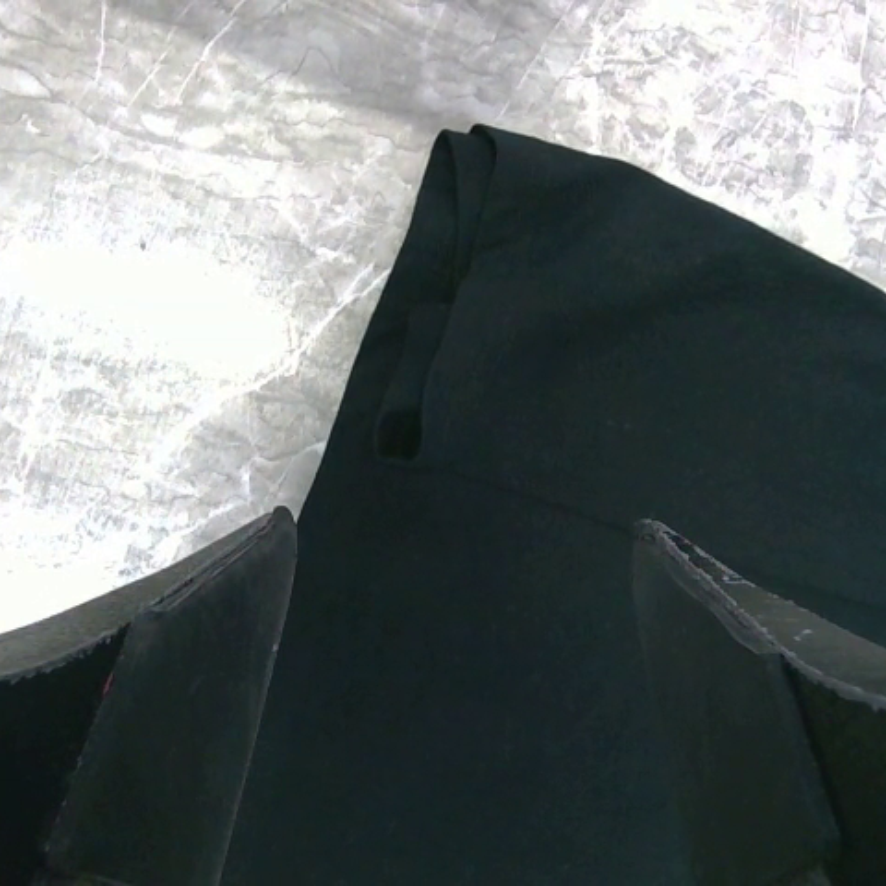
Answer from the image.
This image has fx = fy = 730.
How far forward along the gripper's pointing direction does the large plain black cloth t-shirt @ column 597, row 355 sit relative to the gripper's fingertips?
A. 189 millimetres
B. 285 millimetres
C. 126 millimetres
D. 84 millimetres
C. 126 millimetres

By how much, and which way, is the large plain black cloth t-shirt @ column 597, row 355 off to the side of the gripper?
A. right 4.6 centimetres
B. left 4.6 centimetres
A. right 4.6 centimetres

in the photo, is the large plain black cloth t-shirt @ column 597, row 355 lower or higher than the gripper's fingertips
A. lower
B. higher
B. higher

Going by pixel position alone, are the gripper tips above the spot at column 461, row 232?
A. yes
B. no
B. no

